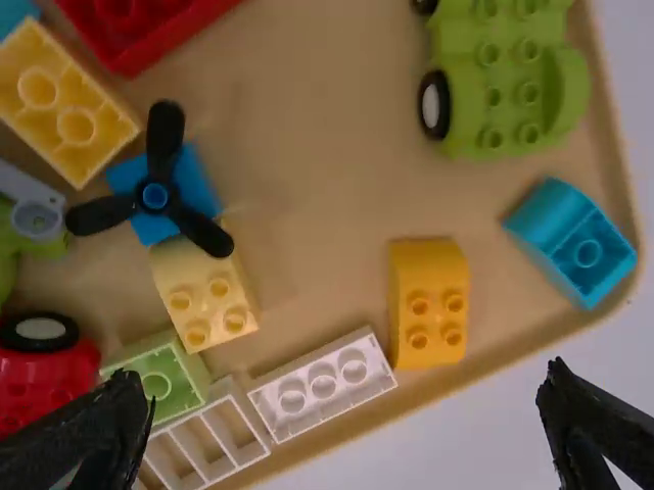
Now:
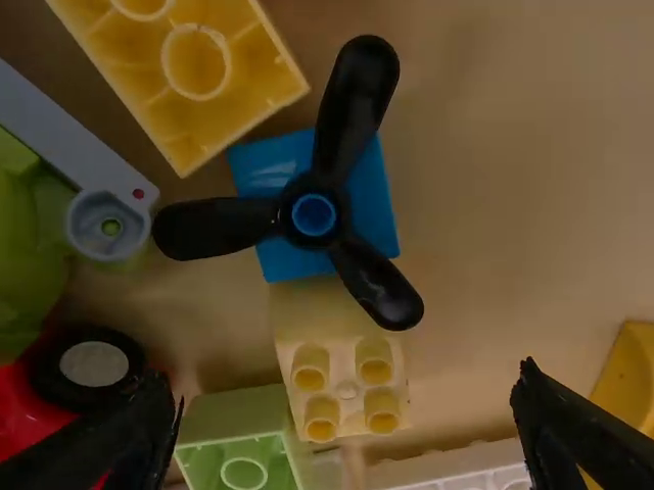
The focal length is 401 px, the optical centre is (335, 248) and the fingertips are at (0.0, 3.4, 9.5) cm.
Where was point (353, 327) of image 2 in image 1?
[203, 267]
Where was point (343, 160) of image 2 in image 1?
[165, 163]
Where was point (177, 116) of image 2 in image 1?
[71, 157]
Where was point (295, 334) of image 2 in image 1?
[168, 277]
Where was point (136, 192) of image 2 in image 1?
[51, 199]
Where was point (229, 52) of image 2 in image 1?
[94, 118]
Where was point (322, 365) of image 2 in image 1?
[188, 293]
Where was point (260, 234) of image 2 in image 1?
[127, 212]
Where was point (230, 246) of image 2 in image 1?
[110, 222]
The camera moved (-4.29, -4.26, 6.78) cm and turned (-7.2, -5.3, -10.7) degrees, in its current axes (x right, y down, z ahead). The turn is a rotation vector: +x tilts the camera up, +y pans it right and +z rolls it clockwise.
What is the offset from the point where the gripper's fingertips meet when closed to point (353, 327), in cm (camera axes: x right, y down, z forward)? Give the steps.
Match in image 1: (203, 267)
Lens distortion: small
Without the rotation = (203, 267) rotated by (7.2, 5.3, 10.7) degrees = (246, 196)
Shift in y = 196 - 327 = -131 px
Pixels from centre = 196 - 248 = -52 px
Depth = (focal length * move down - pixels from centre * move ahead) / shift = (401 * (-4.26) - (-52) * 6.78) / (-131) = (-1708.26 - (-352.56)) / (-131) = -1355.7 / (-131) = 10.3 cm
Right of the camera = (x - centre x) * depth / focal length = (353 - 335) * 10.3 / 401 = 0.5 cm
Down from the camera = (y - centre y) * depth / focal length = (327 - 248) * 10.3 / 401 = 2.0 cm
Offset = (right, down, depth) - fingertips = (0.5, 2.0, 10.3) - (0.0, 3.4, 9.5) = (0.5, -1.4, 0.8) cm
If I closed now, would that point be between the fingertips? maybe
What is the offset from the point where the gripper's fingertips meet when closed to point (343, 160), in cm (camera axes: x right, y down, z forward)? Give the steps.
Match in image 1: (165, 163)
Lens distortion: small
Without the rotation = (165, 163) rotated by (7.2, 5.3, 10.7) degrees = (225, 85)
Shift in x = 225 - 343 = -118 px
Pixels from centre = 225 - 335 = -110 px
Depth = (focal length * move right - pixels from centre * move ahead) / shift = (401 * (-4.29) - (-110) * 6.78) / (-118) = (-1720.29 - (-745.8)) / (-118) = -974.49 / (-118) = 8.3 cm
Right of the camera = (x - centre x) * depth / focal length = (343 - 335) * 8.3 / 401 = 0.2 cm
Down from the camera = (y - centre y) * depth / focal length = (160 - 248) * 8.3 / 401 = -1.8 cm
Offset = (right, down, depth) - fingertips = (0.2, -1.8, 8.3) - (0.0, 3.4, 9.5) = (0.2, -5.2, -1.2) cm
If I closed now, would that point be between the fingertips? no
